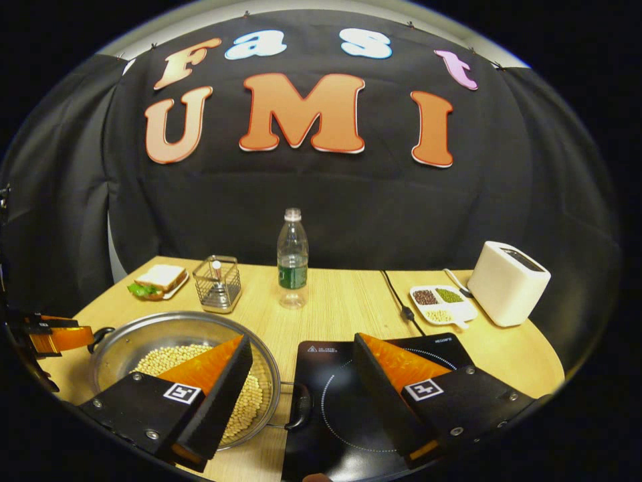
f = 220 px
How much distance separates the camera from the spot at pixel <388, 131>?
around 55.0 centimetres

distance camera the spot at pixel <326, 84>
around 48.8 centimetres

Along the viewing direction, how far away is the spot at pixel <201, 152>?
around 55.9 centimetres

